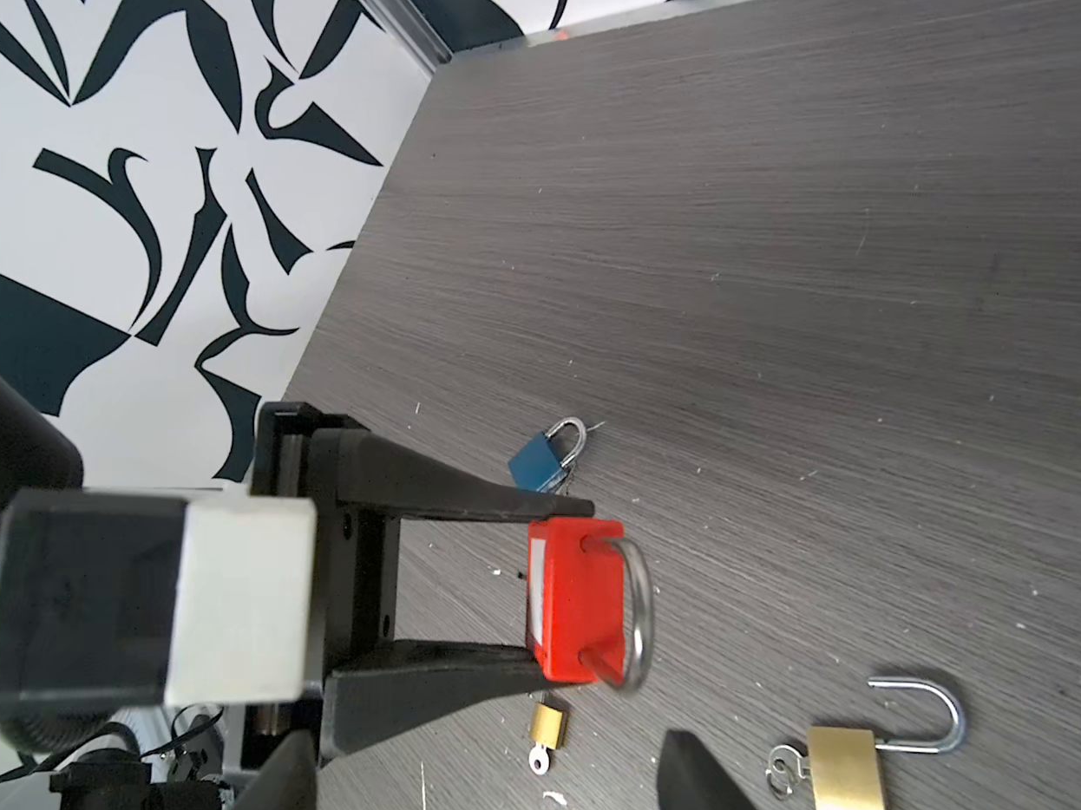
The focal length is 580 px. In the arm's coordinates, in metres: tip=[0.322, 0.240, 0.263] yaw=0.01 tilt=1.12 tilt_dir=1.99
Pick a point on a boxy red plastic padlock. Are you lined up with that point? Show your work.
Boxy red plastic padlock: at (583, 558)
Where the gripper would land if lowered vertically: (826, 767)
Gap right in the image ≈ -0.008 m
Gap up in the image ≈ 0.045 m
Image right, in the arm's axes = (cos(yaw), sin(yaw)) = (cos(0.01), sin(0.01)) = (1.000, 0.010)
Image up, in the arm's axes = (-sin(yaw), cos(yaw)) = (-0.010, 1.000)
Move = gap right · image right + gap up · image up = -0.008 · (1.000, 0.010) + 0.045 · (-0.010, 1.000) = (-0.008, 0.045) m
New position = tip + move = (0.322, 0.240) + (-0.008, 0.045) = (0.314, 0.285) m
Length of the move = √((-0.008)² + 0.045²) = 0.046 m
Lined up (within 0.02 m)? 0.046 ≥ 0.02, so no
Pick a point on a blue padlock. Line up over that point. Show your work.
Blue padlock: at (537, 467)
Where the gripper would land if lowered vertically: (826, 767)
Gap right in the image ≈ -0.139 m
Gap up in the image ≈ 0.175 m
Image right, in the arm's axes = (cos(yaw), sin(yaw)) = (cos(0.01), sin(0.01)) = (1.000, 0.010)
Image up, in the arm's axes = (-sin(yaw), cos(yaw)) = (-0.010, 1.000)
Move = gap right · image right + gap up · image up = -0.139 · (1.000, 0.010) + 0.175 · (-0.010, 1.000) = (-0.141, 0.174) m
New position = tip + move = (0.322, 0.240) + (-0.141, 0.174) = (0.181, 0.414) m
Length of the move = √((-0.141)² + 0.174²) = 0.224 m
Lined up before moving (within 0.02 m)? 0.224 ≥ 0.02, so no
